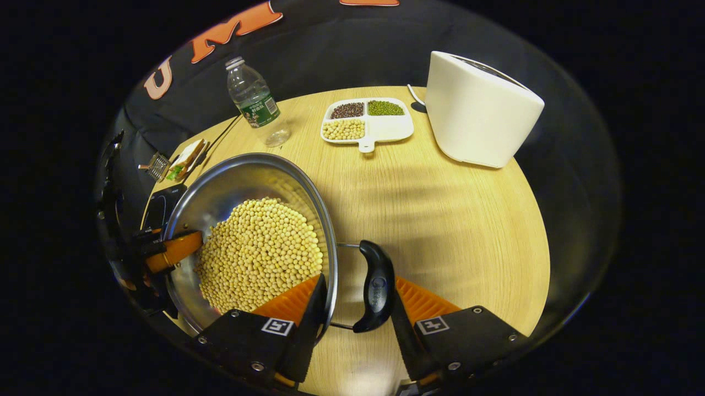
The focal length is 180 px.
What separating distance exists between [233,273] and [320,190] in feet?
0.514

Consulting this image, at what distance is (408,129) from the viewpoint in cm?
22.2

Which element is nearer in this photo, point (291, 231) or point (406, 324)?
point (406, 324)

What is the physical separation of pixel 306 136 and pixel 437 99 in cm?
20.8

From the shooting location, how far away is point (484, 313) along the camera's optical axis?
0.195 feet

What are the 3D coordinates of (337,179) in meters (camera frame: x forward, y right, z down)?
(0.212, -0.013, -0.049)

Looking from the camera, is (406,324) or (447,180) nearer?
(406,324)

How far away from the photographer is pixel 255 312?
0.080 metres

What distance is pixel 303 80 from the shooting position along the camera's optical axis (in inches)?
14.46

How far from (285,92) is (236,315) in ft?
1.935

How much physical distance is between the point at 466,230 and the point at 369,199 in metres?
0.113

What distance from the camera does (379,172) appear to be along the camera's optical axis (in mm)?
208

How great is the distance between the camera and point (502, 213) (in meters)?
0.160

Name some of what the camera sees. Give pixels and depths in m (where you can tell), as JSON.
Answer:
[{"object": "white container", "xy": [479, 107], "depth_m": 0.112}, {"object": "pot", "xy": [248, 170]}]

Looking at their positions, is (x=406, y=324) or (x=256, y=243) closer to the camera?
(x=406, y=324)

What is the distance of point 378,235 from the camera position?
0.574ft

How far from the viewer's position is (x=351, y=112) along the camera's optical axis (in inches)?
10.20

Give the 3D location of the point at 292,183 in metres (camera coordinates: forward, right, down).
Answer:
(0.157, -0.051, -0.033)
